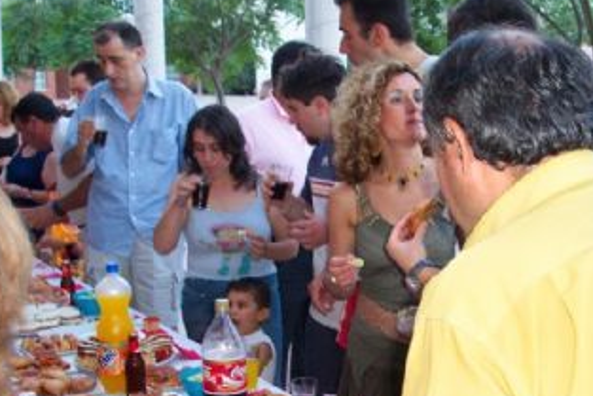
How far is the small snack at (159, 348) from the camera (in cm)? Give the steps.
Edges: (153, 331), (163, 364)
Physical size ≈ 11.5 cm
Apparent size = √((163 - 153)² + (364 - 331)²) = 34 px
Focal length ≈ 1020 px
Depth = focal length · physical size / apparent size = 1020 · 11.5 / 34 = 345.0 cm
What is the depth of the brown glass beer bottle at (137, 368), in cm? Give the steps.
Edges: (133, 333), (136, 394)
Physical size ≈ 18.1 cm
Apparent size = √((136 - 133)² + (394 - 333)²) = 61 px
Depth = focal length · physical size / apparent size = 1020 · 18.1 / 61 = 302.7 cm
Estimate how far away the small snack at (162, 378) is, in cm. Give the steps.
Edges: (146, 379), (178, 379)
Physical size ≈ 10.1 cm
Apparent size = 178 - 146 = 32 px
Depth = focal length · physical size / apparent size = 1020 · 10.1 / 32 = 321.9 cm
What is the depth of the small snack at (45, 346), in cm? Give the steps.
Edges: (20, 345), (77, 345)
Physical size ≈ 20.0 cm
Apparent size = 77 - 20 = 57 px
Depth = focal length · physical size / apparent size = 1020 · 20.0 / 57 = 357.9 cm
